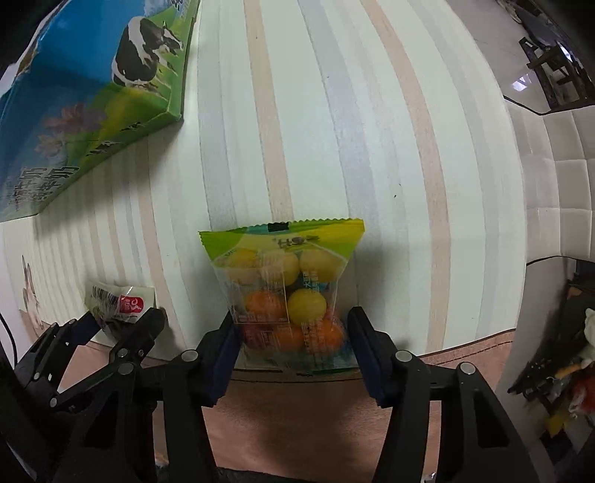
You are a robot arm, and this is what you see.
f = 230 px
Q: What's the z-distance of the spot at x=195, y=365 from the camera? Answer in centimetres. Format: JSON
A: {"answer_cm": 6.6}
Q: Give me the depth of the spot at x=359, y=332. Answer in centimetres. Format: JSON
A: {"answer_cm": 9.5}
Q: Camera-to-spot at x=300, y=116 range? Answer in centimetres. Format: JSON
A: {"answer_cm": 9.7}
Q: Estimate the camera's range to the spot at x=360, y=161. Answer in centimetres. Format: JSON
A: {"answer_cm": 9.8}
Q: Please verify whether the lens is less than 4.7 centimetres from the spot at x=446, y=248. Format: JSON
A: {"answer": false}
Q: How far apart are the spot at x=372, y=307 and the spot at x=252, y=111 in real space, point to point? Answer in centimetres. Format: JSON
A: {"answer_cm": 11.6}
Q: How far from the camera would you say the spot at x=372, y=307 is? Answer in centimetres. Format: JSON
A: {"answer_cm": 11.1}
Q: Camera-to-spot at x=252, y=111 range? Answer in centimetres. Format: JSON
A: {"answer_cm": 9.8}
